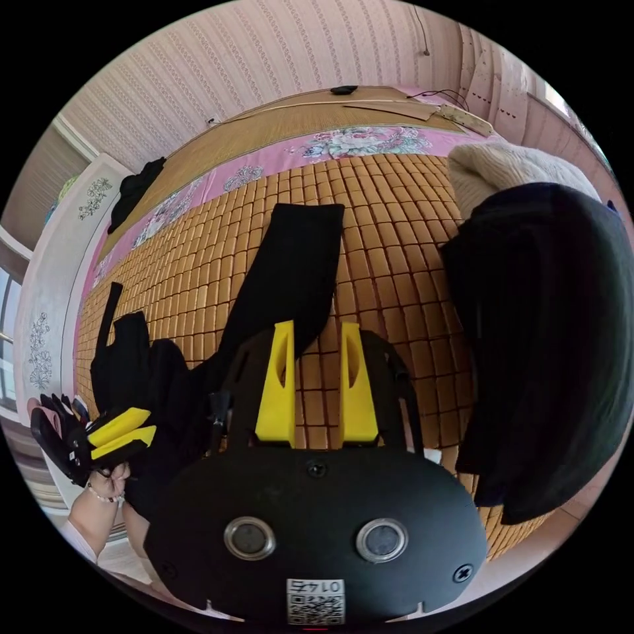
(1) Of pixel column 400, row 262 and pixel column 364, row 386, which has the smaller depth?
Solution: The nearer to the camera, of pixel column 400, row 262 and pixel column 364, row 386, is pixel column 364, row 386.
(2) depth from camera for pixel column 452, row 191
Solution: The camera's distance to pixel column 452, row 191 comes out to 19.6 centimetres.
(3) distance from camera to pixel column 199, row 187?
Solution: Pixel column 199, row 187 has a depth from the camera of 34.1 centimetres.
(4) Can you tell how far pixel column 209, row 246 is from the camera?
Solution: The estimated depth of pixel column 209, row 246 from the camera is 26.0 centimetres.
